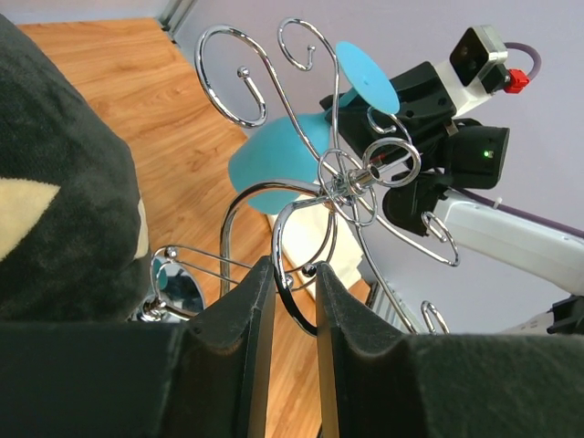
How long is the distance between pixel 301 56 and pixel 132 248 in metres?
0.531

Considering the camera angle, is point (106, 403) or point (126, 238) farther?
point (126, 238)

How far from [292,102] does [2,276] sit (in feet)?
2.007

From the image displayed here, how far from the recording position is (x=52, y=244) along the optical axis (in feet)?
0.719

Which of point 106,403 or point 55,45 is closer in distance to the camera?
point 106,403

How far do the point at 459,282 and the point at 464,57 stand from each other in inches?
21.99

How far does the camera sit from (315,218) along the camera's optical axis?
713 mm

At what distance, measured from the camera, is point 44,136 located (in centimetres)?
21.0

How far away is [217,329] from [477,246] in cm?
42.1

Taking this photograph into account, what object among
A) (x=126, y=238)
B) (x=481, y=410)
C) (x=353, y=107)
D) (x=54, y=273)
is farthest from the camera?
(x=353, y=107)

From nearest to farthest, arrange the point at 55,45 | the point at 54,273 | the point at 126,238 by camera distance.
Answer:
1. the point at 54,273
2. the point at 126,238
3. the point at 55,45

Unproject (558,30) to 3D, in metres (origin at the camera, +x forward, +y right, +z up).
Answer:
(0.505, 0.375, 0.275)

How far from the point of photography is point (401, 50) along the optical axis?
23.67 inches

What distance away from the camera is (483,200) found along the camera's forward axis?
433mm

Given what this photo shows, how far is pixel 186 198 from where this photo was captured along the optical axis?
548mm

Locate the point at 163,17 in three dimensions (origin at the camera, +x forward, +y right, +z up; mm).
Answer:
(711, -270, 412)

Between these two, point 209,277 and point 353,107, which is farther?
point 209,277

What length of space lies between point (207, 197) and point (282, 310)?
0.725 ft

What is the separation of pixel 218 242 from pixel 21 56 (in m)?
0.367

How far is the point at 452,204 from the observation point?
425 mm

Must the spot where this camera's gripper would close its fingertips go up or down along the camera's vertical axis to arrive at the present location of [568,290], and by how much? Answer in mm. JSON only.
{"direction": "down", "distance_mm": 57}

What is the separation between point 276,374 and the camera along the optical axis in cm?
52.0

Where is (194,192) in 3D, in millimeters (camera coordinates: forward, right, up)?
(565, -163, 46)

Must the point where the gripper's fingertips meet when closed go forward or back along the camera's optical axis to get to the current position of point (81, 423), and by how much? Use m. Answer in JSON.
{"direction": "back", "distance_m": 0.115}

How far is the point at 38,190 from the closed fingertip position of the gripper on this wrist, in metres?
0.166

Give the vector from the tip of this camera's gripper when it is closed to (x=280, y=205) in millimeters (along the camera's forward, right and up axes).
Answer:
(220, -17, 35)

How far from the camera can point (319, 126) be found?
0.340m
